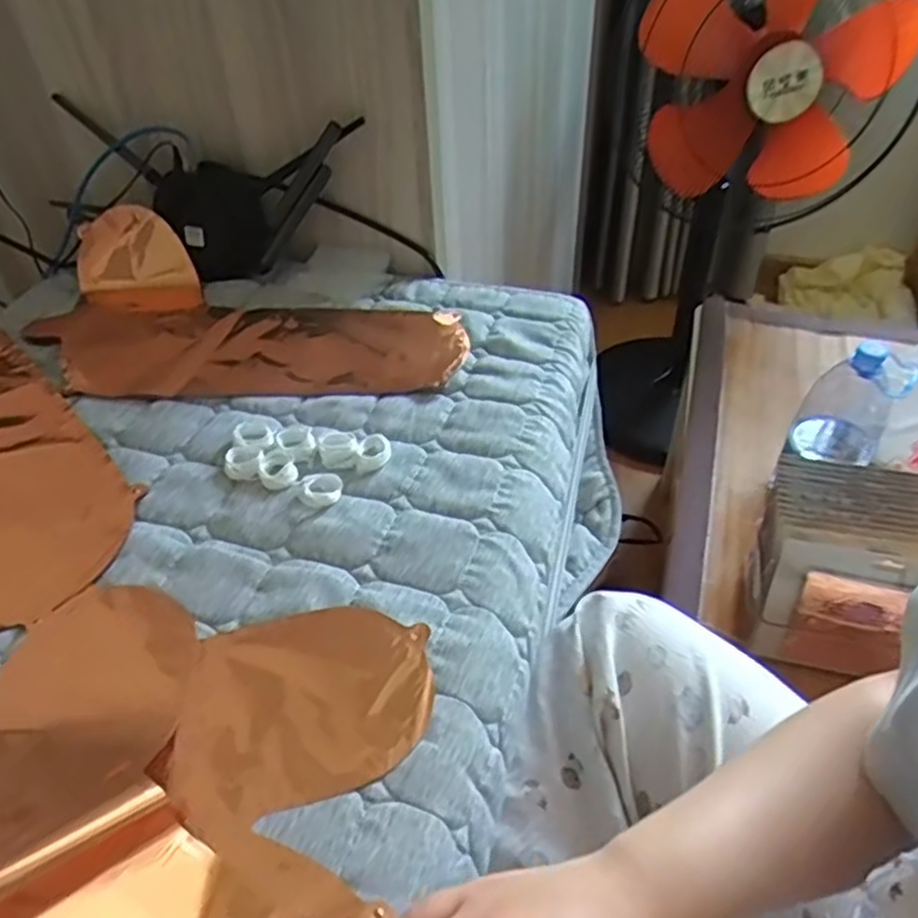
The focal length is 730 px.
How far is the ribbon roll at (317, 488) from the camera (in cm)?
54.0
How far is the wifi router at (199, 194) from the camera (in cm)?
73.9
